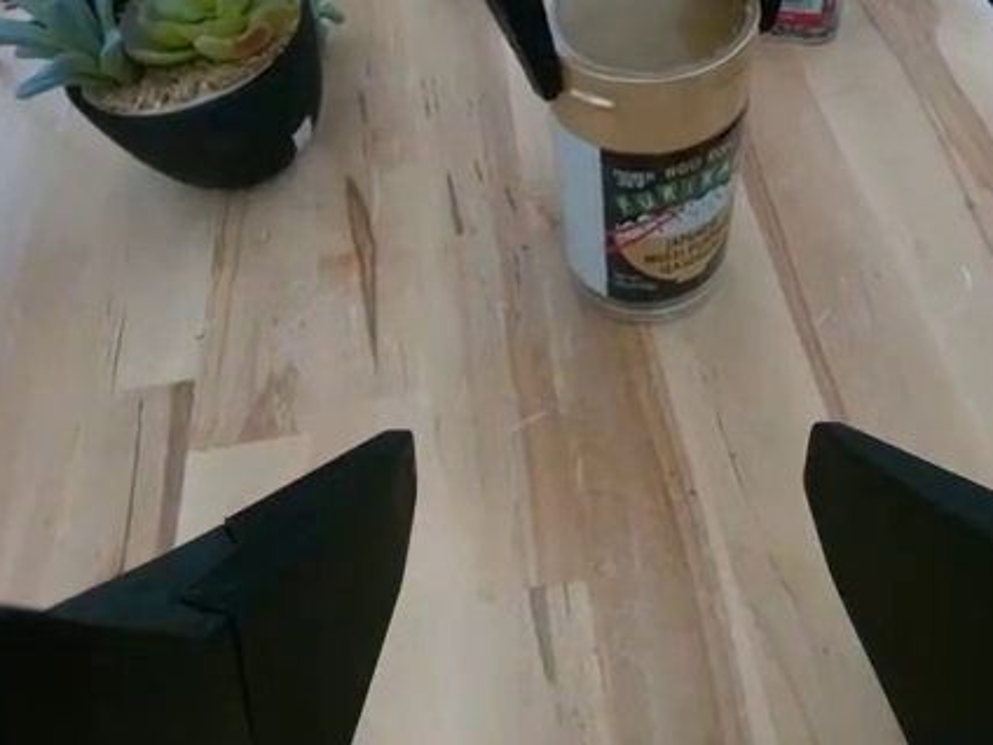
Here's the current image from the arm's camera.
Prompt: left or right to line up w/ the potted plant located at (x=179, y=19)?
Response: left

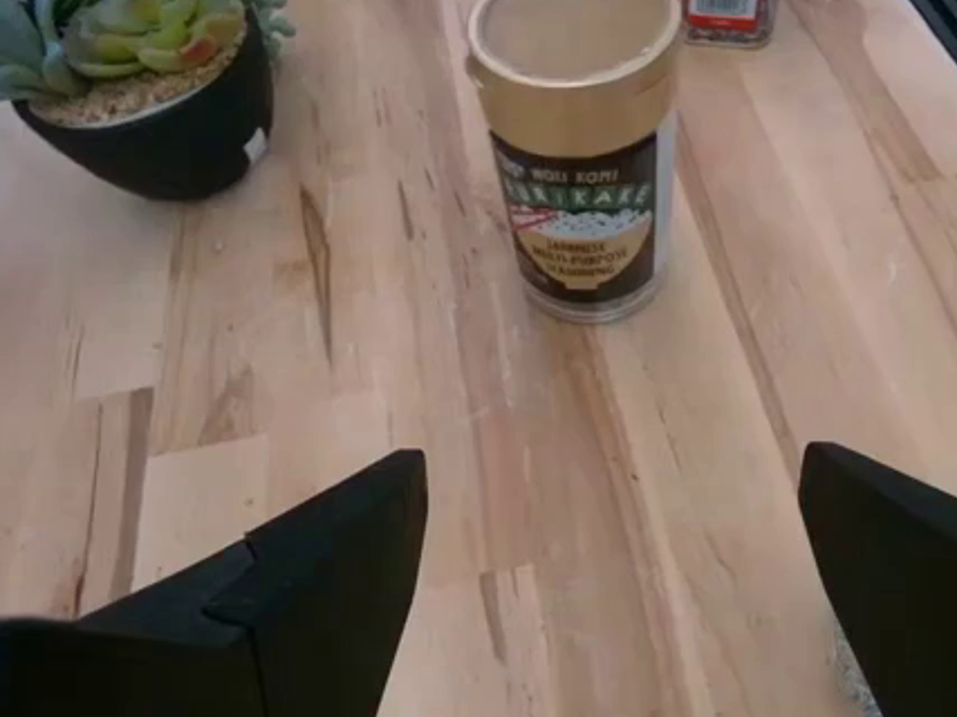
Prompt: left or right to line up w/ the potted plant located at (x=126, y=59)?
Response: left

